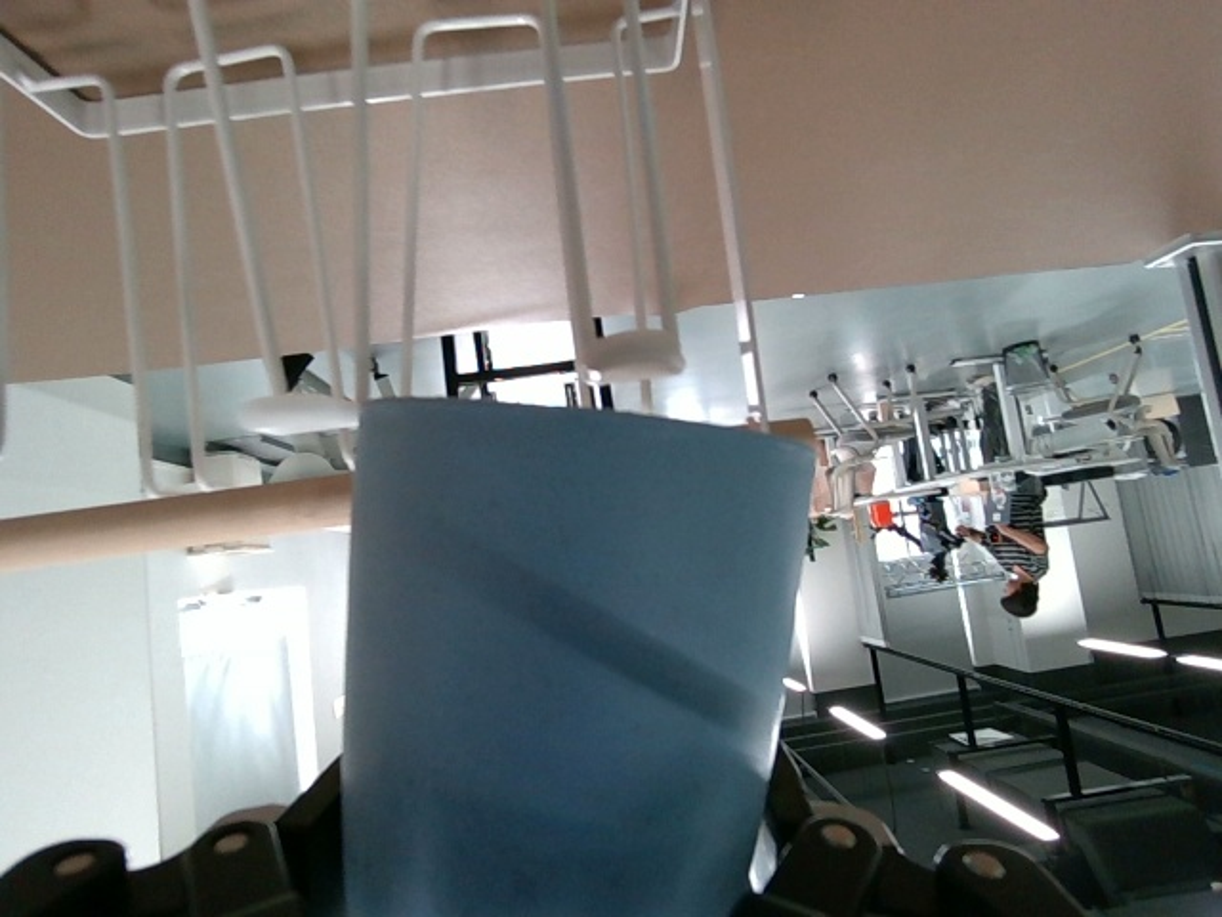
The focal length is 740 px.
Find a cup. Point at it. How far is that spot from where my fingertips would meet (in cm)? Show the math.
Where the fingertips would meet: at (570, 746), depth ≈ 16.4 cm
Cup: at (573, 648), depth ≈ 9.3 cm
Forward = object depth − fingertip depth = 9.3 − 16.4 = -7.1 cm
Right of the fingertips ≈ 0.5 cm
Down from the fingertips ≈ -3.9 cm
Distance = √(forward² + right² + down²) = √((-7.1)² + 0.5² + (-3.9)²) = 8.1 cm
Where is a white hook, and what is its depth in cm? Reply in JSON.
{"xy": [632, 352], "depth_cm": 15.9}
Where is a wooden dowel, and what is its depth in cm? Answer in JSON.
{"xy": [170, 520], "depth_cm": 18.9}
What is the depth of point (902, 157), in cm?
39.8
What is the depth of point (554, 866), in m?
0.10
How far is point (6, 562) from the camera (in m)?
0.19
